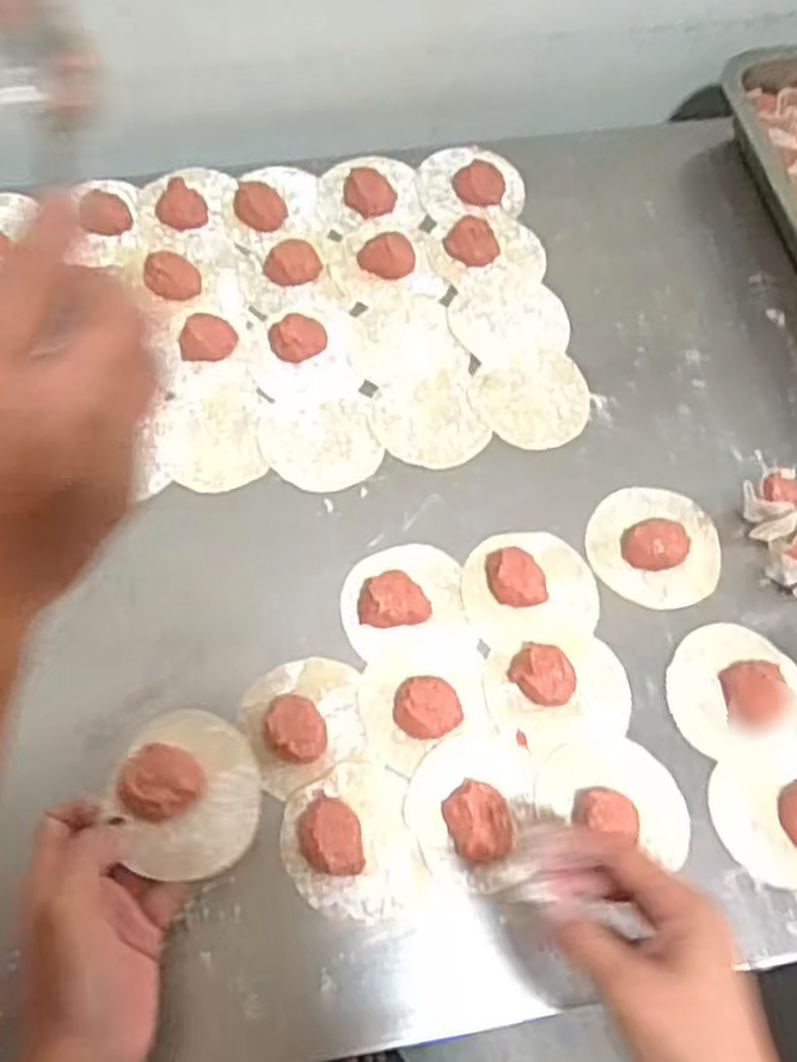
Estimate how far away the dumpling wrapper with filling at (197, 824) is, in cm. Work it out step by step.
Edges: (185, 709), (186, 884)
True size ≈ 8.4 cm
Size in pixels = sqrt((186 - 185)^2 + (884 - 709)^2) = 175 px
Focal length ≈ 900 px
Distance = focal length * true size / size in pixels = 900 * 8.4 / 175 = 43.2 cm
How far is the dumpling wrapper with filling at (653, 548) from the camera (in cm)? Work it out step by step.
Edges: (584, 548), (721, 549)
True size ≈ 8.5 cm
Size in pixels = sqrt((721 - 584)^2 + (549 - 548)^2) = 137 px
Distance = focal length * true size / size in pixels = 900 * 8.5 / 137 = 55.8 cm
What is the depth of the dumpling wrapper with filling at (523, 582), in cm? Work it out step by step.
Edges: (461, 592), (599, 592)
True size ≈ 8.3 cm
Size in pixels = 599 - 461 = 138 px
Distance = focal length * true size / size in pixels = 900 * 8.3 / 138 = 54.1 cm
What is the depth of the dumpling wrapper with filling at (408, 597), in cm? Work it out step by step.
Edges: (339, 604), (463, 604)
True size ≈ 7.3 cm
Size in pixels = 463 - 339 = 124 px
Distance = focal length * true size / size in pixels = 900 * 7.3 / 124 = 53.0 cm
